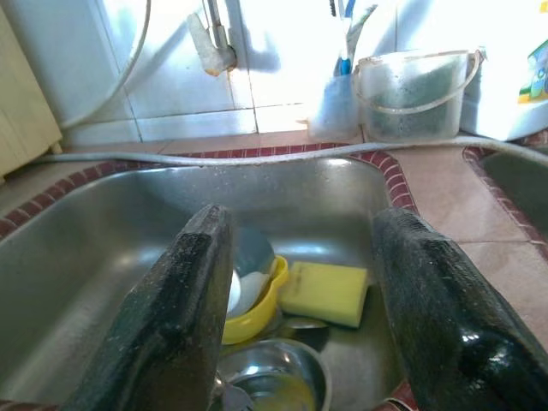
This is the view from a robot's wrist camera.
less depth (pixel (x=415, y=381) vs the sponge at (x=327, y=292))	Pixel (x=415, y=381).
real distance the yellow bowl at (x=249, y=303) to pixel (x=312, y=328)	0.09 m.
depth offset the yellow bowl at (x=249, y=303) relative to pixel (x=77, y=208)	-0.11 m.
